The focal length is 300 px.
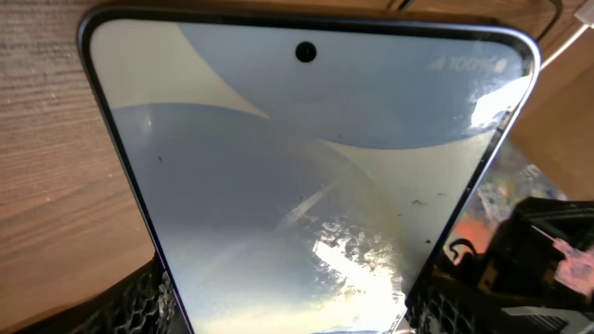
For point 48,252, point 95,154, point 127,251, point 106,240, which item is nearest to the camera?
point 95,154

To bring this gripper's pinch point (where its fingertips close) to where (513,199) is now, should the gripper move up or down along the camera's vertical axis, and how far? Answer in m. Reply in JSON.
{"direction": "down", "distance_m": 0.056}

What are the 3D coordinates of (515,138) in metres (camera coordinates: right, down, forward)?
(0.592, -0.079, 0.812)

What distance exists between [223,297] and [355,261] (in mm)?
42

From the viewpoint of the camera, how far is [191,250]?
0.257 ft

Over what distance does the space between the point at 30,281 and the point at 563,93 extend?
971 mm

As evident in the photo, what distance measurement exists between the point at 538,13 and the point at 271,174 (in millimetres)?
358

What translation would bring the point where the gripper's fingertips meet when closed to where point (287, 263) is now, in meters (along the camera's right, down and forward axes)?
(-0.002, -0.008, -0.015)

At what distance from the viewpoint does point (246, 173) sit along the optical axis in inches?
2.51

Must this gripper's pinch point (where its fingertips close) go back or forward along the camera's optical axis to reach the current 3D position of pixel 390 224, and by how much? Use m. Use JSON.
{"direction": "back", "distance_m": 0.024}

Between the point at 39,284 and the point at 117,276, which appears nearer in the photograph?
the point at 39,284

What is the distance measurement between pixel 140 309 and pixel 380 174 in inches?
2.61

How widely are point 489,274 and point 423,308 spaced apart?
269 millimetres

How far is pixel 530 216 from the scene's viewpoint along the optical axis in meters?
0.299

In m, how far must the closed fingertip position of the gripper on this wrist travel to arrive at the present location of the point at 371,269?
0.026

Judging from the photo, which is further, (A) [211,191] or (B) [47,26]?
(B) [47,26]

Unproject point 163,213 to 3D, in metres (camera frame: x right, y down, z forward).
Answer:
(-0.032, 0.011, 0.071)

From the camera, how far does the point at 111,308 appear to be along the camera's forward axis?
0.063 m

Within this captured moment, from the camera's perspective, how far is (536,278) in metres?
0.286

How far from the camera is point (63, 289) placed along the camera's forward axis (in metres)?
0.263

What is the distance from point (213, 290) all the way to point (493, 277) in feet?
1.014

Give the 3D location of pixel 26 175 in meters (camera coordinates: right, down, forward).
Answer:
(-0.131, 0.004, 0.145)

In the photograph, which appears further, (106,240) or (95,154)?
(106,240)

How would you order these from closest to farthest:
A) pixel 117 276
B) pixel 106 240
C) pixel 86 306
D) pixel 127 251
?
pixel 86 306, pixel 106 240, pixel 127 251, pixel 117 276

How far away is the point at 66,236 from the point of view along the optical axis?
200mm

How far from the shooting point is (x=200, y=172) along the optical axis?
0.064m

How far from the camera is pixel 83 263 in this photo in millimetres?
243
